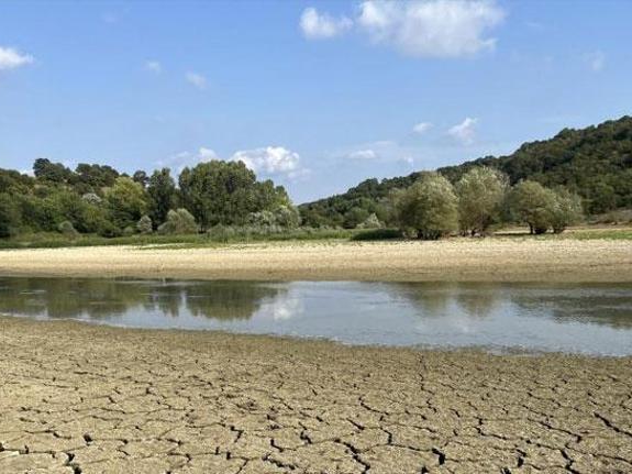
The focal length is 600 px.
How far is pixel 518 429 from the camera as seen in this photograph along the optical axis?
646cm

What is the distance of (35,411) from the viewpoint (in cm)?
756

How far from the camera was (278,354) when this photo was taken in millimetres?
11095

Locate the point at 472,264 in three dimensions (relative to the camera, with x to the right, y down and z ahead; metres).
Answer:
(7.41, 1.31, 28.76)

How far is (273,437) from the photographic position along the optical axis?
645 centimetres

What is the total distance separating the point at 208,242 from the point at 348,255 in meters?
32.9

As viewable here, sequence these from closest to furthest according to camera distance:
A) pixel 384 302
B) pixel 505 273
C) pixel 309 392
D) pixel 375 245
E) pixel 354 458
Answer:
1. pixel 354 458
2. pixel 309 392
3. pixel 384 302
4. pixel 505 273
5. pixel 375 245

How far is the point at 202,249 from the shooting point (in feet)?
164

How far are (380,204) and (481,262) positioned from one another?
152 ft

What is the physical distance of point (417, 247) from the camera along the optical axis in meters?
39.0

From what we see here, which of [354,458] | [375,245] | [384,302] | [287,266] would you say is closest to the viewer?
[354,458]

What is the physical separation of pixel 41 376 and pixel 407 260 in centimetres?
2420

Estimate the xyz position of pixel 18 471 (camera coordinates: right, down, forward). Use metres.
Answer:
(-2.86, 2.25, 5.69)

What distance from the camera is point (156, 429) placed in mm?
6763

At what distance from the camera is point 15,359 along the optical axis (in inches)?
434

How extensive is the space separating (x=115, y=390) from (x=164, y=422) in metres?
1.89

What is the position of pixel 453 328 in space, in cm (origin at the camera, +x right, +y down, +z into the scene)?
(316, 210, 1391)

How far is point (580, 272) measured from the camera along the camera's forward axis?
25367mm

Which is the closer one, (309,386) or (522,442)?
(522,442)

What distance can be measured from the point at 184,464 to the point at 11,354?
7366mm

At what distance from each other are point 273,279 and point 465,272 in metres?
8.76

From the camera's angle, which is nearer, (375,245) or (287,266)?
(287,266)

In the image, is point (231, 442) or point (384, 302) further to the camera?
point (384, 302)
